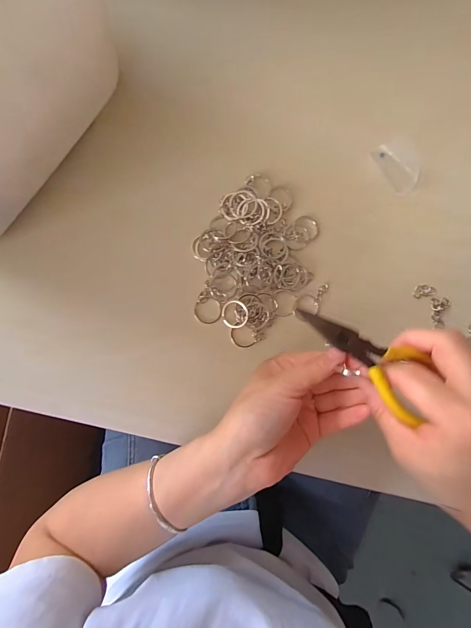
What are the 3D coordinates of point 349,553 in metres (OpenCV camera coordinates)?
(0.172, 0.362, 0.514)

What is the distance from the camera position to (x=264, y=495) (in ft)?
1.40

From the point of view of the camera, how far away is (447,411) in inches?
7.13

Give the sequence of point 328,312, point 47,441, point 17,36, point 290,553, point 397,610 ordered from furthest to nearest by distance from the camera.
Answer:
point 397,610, point 47,441, point 290,553, point 328,312, point 17,36

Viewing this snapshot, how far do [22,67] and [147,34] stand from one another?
0.17 m

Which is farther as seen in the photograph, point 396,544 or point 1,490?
point 396,544

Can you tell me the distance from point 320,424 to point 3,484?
0.54 m

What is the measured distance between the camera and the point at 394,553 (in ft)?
3.46

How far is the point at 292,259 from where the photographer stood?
1.015 feet

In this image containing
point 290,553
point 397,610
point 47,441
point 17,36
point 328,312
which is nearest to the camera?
point 17,36

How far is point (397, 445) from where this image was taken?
0.689 feet

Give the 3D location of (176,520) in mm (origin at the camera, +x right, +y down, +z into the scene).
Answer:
(-44, 154, 254)

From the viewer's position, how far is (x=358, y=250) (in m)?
0.32

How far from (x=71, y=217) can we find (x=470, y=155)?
392mm

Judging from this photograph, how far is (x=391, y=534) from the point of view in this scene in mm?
1072

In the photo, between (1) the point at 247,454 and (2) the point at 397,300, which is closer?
(1) the point at 247,454

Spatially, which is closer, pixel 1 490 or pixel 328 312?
pixel 328 312

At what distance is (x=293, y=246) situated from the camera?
0.31 metres

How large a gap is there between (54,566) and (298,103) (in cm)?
48.5

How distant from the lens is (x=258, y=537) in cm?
39.1

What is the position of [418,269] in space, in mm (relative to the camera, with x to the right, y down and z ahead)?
(171, -41, 318)

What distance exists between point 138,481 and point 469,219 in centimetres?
37.8

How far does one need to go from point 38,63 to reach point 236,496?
1.033 ft
